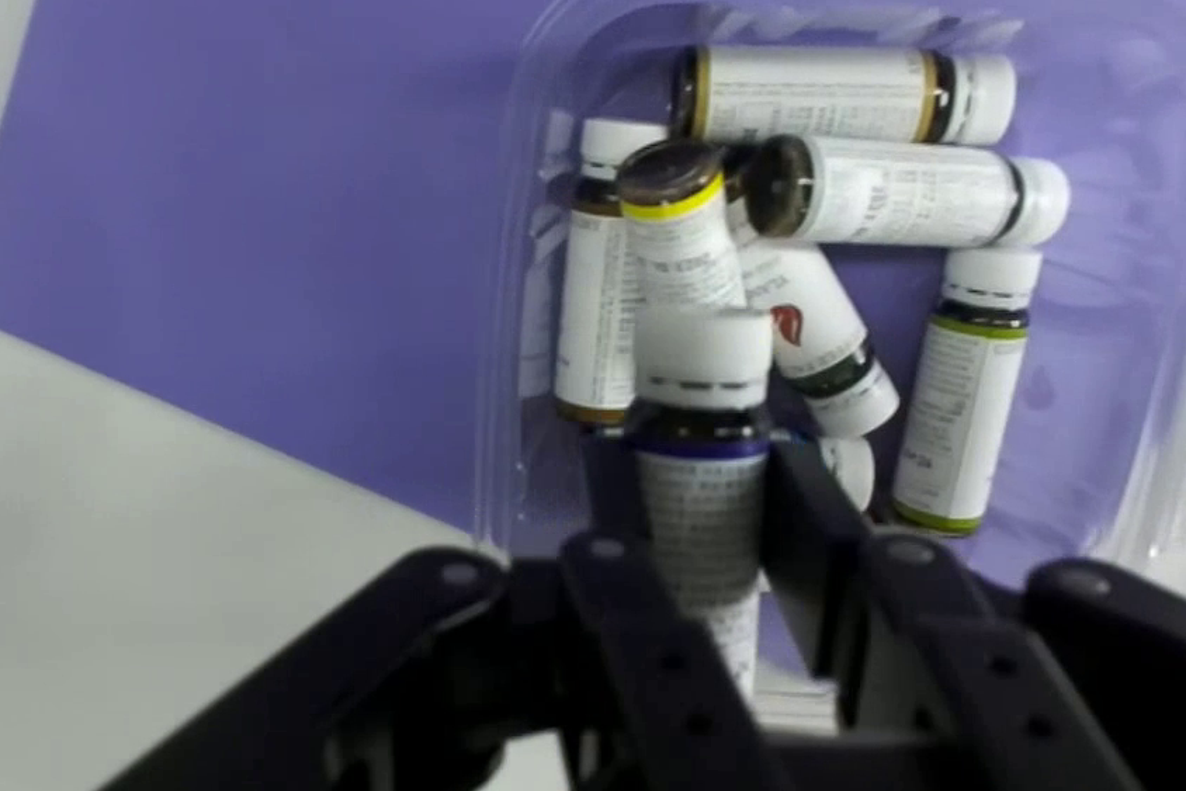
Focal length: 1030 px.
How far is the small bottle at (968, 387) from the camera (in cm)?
25.0
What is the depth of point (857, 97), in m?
0.242
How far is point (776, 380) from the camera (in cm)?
28.7
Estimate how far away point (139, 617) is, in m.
0.330
